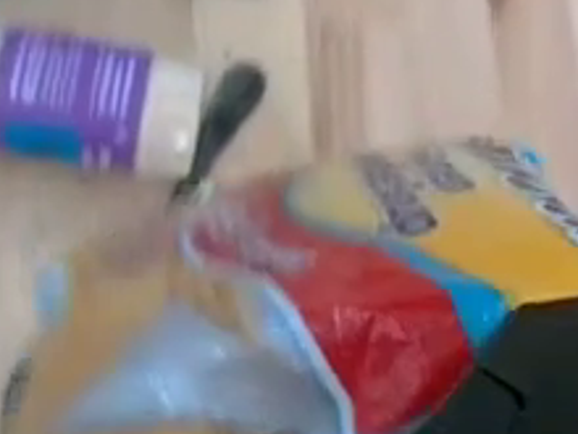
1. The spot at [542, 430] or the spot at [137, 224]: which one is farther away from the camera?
The spot at [137, 224]
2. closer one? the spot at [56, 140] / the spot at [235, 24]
The spot at [56, 140]
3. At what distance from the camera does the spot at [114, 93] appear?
About 322 mm
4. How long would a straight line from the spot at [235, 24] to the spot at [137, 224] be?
About 96 mm
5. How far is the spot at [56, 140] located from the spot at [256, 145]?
About 83 mm
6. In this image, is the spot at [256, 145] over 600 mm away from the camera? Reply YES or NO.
NO
